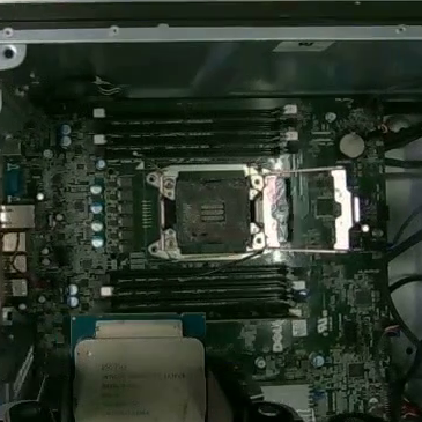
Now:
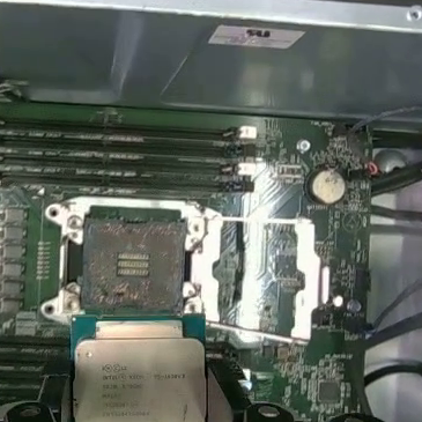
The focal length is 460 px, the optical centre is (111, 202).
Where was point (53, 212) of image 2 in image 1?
[152, 178]
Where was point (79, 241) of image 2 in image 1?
[172, 198]
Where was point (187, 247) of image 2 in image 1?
[251, 197]
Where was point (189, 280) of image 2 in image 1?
[254, 221]
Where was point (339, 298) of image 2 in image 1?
[366, 227]
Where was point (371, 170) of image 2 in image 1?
[383, 130]
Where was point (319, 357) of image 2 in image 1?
[354, 273]
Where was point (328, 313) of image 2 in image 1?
[359, 238]
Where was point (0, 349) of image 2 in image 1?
[120, 280]
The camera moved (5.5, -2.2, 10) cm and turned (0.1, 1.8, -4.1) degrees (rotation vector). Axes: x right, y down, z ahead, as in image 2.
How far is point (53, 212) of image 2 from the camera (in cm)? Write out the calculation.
Same point in image 1: (152, 178)
Lens distortion: small
Without the rotation = (152, 178) rotated by (-0.1, -1.8, 4.1) degrees = (139, 181)
Shift in x = 139 - 53 = 86 px
Pixels from centre = 139 - 111 = 28 px
Depth = (focal length × move right - pixels from centre × move ahead) / shift = (460 × 5.5 - 28 × 10) / 86 = (2530 - 280) / 86 = 2250 / 86 = 26.2 cm
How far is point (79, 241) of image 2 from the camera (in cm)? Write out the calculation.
Same point in image 1: (172, 198)
Lens distortion: small
Without the rotation = (172, 198) rotated by (-0.1, -1.8, 4.1) degrees = (157, 203)
Shift in x = 157 - 79 = 78 px
Pixels from centre = 157 - 111 = 46 px
Depth = (focal length × move right - pixels from centre × move ahead) / shift = (460 × 5.5 - 46 × 10) / 78 = (2530 - 460) / 78 = 2070 / 78 = 26.5 cm
